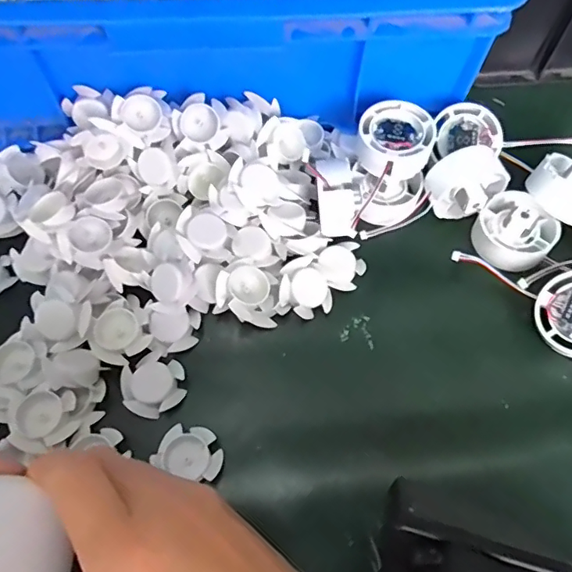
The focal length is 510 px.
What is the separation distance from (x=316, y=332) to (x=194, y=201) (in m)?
0.132

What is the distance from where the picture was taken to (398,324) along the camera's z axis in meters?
0.358

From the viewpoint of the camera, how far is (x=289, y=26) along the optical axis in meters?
0.329

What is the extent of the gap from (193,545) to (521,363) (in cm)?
25.1

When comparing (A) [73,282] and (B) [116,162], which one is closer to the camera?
(A) [73,282]

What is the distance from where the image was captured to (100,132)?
0.361 m

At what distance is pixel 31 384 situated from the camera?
1.034 ft

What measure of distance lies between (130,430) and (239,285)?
11.6 centimetres

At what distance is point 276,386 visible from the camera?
13.48 inches

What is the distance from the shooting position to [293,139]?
38.2 centimetres

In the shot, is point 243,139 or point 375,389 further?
point 243,139

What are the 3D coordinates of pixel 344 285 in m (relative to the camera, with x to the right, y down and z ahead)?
(0.041, 0.000, 0.362)

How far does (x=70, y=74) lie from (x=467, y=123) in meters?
0.291

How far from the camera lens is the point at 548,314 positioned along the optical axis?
0.333 m

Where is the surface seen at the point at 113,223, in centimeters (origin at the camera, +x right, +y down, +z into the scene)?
(-11.9, -4.3, 35.5)

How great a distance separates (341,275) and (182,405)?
0.459ft

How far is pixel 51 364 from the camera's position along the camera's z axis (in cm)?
31.8

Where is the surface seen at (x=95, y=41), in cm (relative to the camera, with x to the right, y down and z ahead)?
(-12.0, -15.4, 32.3)

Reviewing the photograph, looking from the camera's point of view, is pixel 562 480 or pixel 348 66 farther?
pixel 348 66

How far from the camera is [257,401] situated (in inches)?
13.27

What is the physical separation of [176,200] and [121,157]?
51 mm
